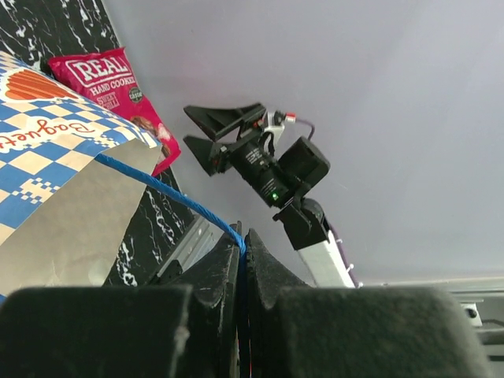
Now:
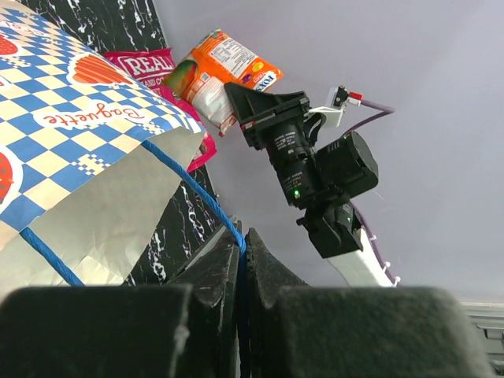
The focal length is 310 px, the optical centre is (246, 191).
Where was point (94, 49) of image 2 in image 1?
[37, 55]
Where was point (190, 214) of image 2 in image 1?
[158, 219]
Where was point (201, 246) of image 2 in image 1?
[171, 249]
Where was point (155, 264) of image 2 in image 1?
[125, 275]
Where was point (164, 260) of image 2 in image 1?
[135, 269]
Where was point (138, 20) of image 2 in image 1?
[85, 18]
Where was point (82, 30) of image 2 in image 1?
[21, 34]
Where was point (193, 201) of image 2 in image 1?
[160, 205]
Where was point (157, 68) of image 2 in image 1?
[111, 70]
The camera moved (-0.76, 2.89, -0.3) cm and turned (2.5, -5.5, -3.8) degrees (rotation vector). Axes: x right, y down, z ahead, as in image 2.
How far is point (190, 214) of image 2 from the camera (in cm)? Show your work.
In image 1: (158, 219)
Lens distortion: small
Without the rotation = (158, 219) rotated by (-2.5, 5.5, 3.8) degrees = (187, 227)
Parallax in y = 227 - 214 = 13 px
Pixels from centre = 227 - 191 = 36 px
Depth = (focal length × move down - pixels from centre × move ahead) / parallax = (310 × 2.89 - 36 × (-0.3)) / 13 = (895.9 - (-10.8)) / 13 = 906.7 / 13 = 69.7 cm
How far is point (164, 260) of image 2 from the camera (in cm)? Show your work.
In image 1: (135, 269)
Lens distortion: small
Without the rotation = (135, 269) rotated by (-2.5, 5.5, 3.8) degrees = (161, 275)
Parallax in y = 275 - 260 = 15 px
Pixels from centre = 275 - 191 = 84 px
Depth = (focal length × move down - pixels from centre × move ahead) / parallax = (310 × 2.89 - 84 × (-0.3)) / 15 = (895.9 - (-25.2)) / 15 = 921.1 / 15 = 61.4 cm
